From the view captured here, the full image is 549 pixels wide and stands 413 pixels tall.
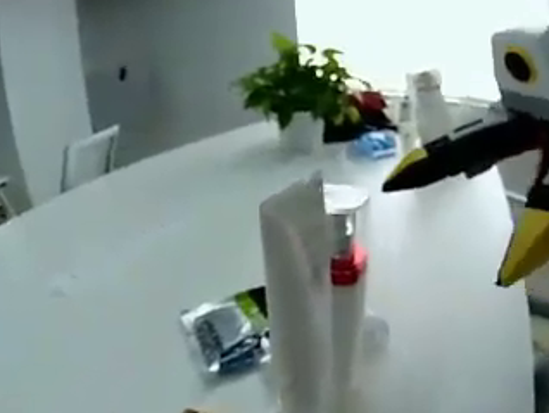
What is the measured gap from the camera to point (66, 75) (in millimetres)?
2350

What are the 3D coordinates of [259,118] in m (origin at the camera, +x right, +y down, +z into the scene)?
(-0.101, -0.656, 2.652)

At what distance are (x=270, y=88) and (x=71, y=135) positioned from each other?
6.909ft

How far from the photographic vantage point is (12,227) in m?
0.789

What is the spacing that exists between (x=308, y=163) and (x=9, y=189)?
100.70 inches

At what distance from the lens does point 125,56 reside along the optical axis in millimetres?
2864

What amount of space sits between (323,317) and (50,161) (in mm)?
2796

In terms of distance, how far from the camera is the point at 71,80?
2.405 m

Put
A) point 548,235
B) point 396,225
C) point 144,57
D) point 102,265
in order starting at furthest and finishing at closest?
point 144,57 → point 396,225 → point 102,265 → point 548,235

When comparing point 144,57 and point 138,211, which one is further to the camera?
point 144,57

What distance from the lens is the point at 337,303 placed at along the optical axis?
206 millimetres

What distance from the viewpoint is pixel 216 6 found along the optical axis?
243.7cm

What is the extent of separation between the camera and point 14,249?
63.2 cm

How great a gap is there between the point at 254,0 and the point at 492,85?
65.41 inches

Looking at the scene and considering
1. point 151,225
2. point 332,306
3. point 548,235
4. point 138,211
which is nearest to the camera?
point 548,235

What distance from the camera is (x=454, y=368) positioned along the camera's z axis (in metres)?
0.271

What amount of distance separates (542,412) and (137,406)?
373 mm

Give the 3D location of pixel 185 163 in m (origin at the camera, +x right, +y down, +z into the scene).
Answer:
(-0.277, -0.144, 1.137)

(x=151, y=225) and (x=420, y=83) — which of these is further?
(x=420, y=83)

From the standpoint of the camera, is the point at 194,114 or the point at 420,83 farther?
the point at 194,114

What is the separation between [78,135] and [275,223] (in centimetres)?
292.9

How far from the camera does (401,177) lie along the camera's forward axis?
273 mm

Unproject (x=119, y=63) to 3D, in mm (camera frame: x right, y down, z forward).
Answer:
(-1323, -1361, 2906)
